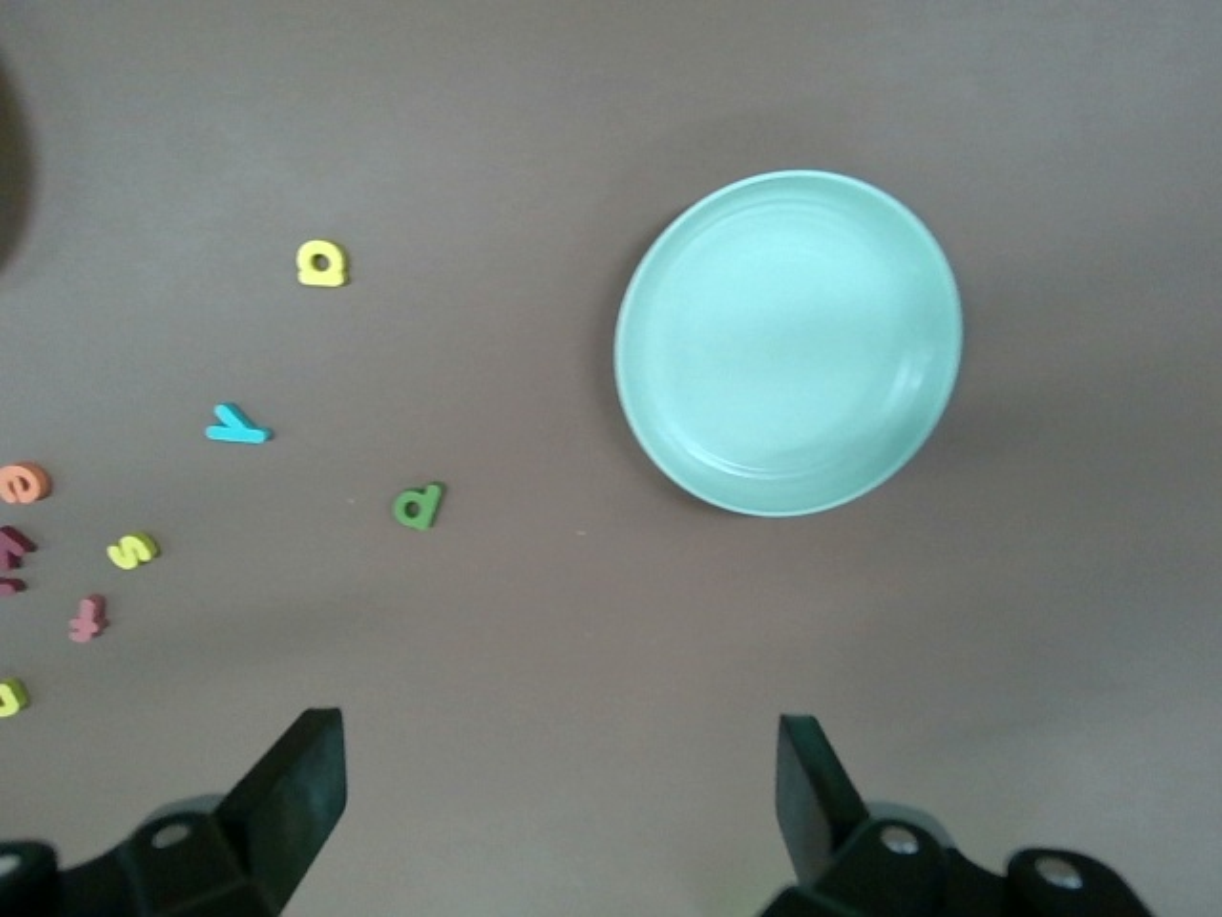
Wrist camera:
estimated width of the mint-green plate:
20 cm
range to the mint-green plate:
44 cm
